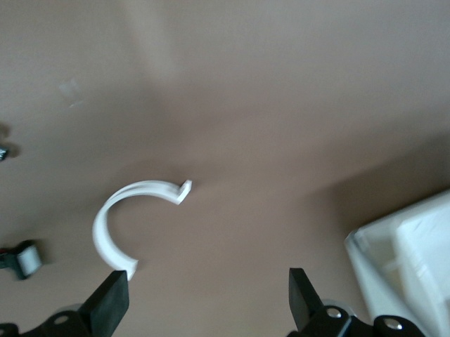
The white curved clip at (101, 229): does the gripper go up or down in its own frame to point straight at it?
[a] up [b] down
[b]
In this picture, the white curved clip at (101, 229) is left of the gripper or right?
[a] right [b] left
[b]
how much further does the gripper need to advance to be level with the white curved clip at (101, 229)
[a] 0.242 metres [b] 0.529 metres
[a]
